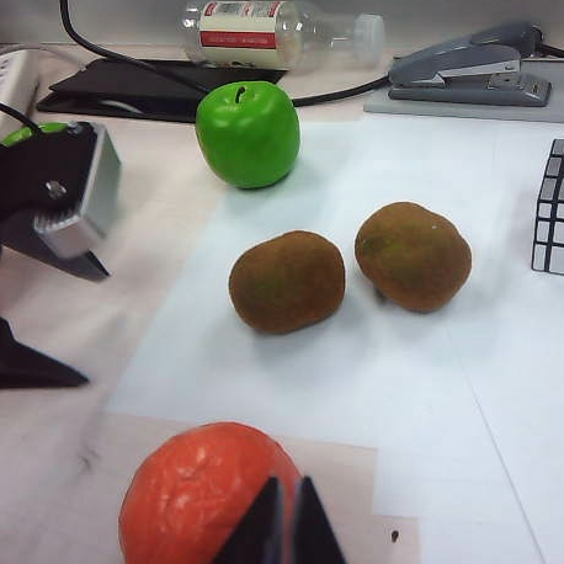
To grasp the green apple at (248,120), the gripper must open about 3.0 in.
For the white power strip at (6,78) versus the green apple at (248,120), the deeper object is the white power strip.
